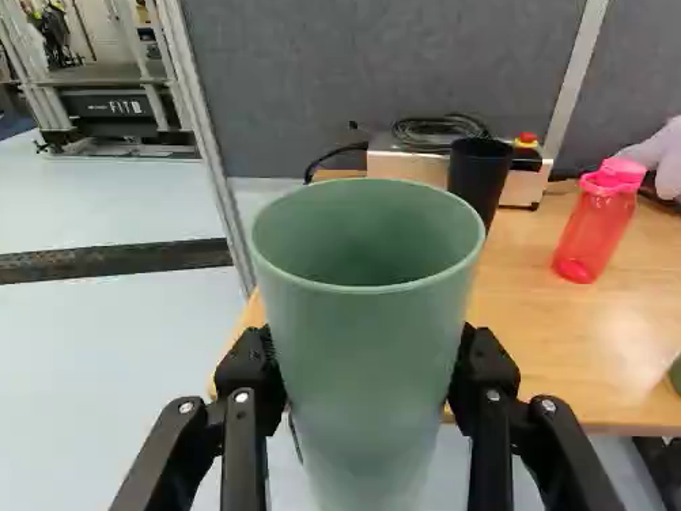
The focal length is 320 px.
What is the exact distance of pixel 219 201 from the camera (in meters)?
0.951

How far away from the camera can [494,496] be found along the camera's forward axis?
0.085 m

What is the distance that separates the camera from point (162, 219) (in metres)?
2.050

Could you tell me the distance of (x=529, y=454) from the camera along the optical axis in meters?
0.105

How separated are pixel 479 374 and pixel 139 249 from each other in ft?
6.603

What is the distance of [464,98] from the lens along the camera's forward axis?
2.353ft

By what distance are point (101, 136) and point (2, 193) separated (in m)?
0.812

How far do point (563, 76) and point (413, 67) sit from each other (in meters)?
0.325

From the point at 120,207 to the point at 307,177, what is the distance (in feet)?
6.388

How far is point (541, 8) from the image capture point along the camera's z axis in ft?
1.957

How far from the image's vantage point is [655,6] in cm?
55.5

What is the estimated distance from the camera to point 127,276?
1623 millimetres

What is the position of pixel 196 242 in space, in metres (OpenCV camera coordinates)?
(-0.773, -0.070, 1.828)

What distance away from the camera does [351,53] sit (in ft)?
2.312

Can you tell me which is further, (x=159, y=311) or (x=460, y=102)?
(x=159, y=311)

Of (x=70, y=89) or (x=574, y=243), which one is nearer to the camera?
(x=574, y=243)

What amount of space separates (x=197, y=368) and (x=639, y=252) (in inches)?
50.27

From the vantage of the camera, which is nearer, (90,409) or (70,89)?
(90,409)

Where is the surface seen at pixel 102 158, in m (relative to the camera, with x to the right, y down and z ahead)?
(-2.029, -0.835, 2.945)

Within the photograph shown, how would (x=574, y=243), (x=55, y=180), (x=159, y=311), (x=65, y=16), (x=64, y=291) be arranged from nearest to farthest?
(x=574, y=243) < (x=159, y=311) < (x=64, y=291) < (x=55, y=180) < (x=65, y=16)

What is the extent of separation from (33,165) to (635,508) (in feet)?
13.759

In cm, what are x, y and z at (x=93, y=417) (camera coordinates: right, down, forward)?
(-76.8, 50.7, 107.1)

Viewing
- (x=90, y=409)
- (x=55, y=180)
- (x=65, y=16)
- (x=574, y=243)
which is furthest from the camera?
(x=65, y=16)
